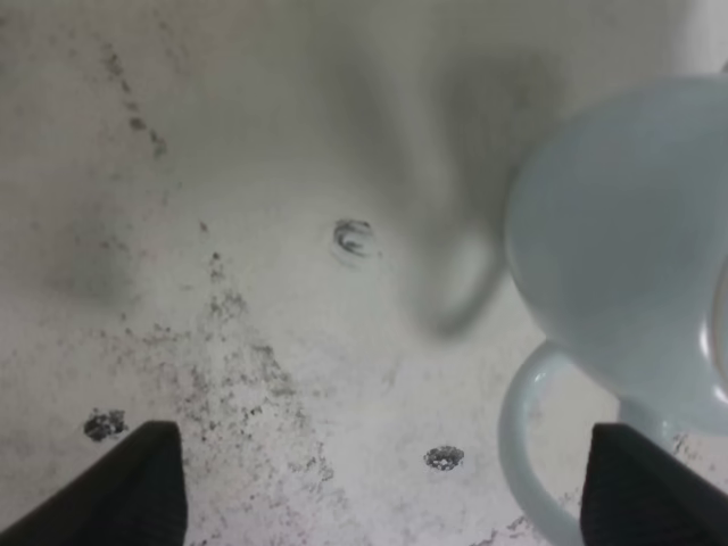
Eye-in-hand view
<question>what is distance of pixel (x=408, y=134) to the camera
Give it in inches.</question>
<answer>6.7in, roughly.</answer>
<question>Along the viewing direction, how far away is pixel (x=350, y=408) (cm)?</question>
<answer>Close to 18.3cm.</answer>
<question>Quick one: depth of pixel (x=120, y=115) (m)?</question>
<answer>Approximately 0.148m.</answer>
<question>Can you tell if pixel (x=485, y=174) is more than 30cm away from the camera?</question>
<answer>No.</answer>
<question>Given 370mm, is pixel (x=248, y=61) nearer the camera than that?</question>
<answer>Yes.</answer>
